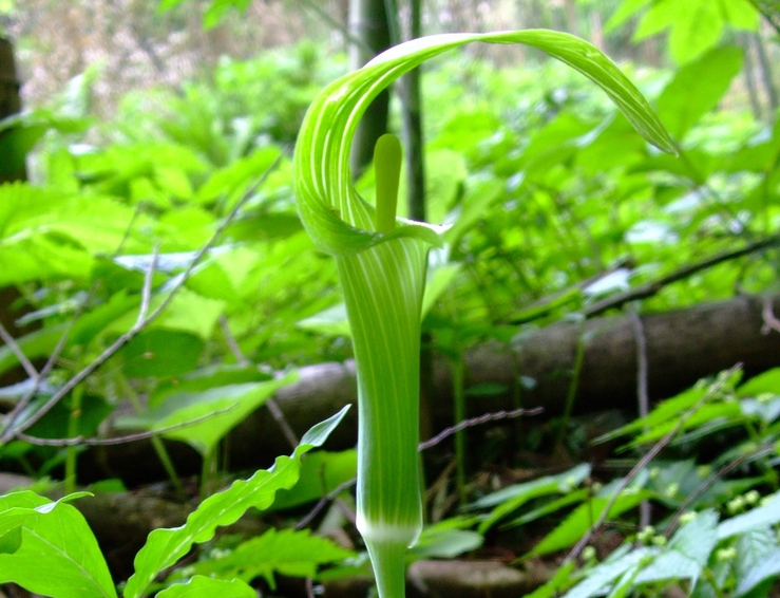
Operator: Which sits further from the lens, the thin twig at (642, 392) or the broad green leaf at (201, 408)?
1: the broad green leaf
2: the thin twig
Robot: 2
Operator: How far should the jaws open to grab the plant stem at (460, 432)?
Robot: 0.6 centimetres
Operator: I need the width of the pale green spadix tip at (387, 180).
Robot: 0.6 centimetres
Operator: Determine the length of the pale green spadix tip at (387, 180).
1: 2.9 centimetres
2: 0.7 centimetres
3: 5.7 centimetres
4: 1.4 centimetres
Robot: 1
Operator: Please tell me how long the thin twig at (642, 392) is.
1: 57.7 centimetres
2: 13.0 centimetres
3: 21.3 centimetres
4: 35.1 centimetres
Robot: 2
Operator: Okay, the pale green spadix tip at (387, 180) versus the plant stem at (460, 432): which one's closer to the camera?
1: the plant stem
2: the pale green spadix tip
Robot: 2
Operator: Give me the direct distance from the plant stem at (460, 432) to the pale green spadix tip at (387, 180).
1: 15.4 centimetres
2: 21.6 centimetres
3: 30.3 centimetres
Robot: 3
